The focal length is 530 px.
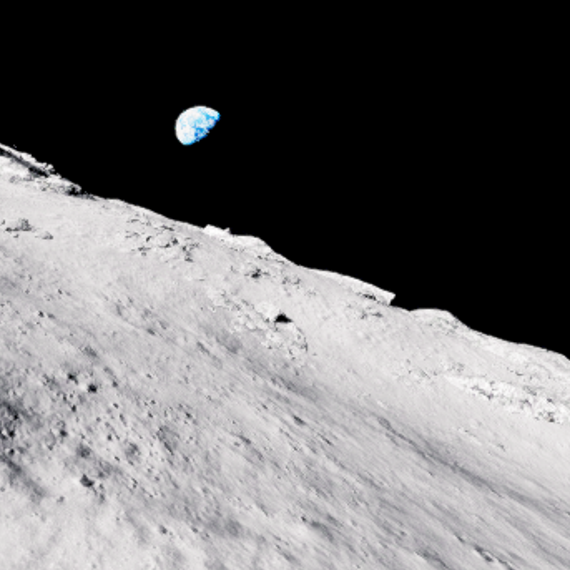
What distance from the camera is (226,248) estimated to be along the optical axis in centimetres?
6295

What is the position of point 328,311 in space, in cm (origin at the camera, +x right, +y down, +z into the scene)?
(478, 265, 5450)

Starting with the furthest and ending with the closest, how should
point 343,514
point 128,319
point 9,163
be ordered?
point 9,163, point 128,319, point 343,514

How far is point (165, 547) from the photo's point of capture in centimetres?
1437

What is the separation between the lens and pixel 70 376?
2246cm

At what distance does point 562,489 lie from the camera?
115ft

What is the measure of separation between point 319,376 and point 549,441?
2047 cm

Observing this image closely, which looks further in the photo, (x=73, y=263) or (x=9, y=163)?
(x=9, y=163)

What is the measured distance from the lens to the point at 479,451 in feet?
123

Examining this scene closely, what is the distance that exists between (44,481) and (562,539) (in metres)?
23.1

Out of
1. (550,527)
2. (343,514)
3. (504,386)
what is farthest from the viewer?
(504,386)

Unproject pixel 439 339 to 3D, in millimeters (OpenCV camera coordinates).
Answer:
(17731, 6210, 58634)

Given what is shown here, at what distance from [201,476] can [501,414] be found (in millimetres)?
34945

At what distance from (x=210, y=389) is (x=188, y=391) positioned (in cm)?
160

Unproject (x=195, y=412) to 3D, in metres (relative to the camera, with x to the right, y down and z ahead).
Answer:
(-3.46, 5.24, 23.52)

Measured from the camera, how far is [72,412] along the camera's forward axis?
65.0 ft

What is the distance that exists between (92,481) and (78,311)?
1718 centimetres

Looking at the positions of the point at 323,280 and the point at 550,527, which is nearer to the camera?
the point at 550,527

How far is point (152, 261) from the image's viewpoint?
49622 mm

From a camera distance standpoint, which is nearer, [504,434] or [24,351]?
[24,351]

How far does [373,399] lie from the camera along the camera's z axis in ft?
132

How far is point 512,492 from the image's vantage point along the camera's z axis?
102ft

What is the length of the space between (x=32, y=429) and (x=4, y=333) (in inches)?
300
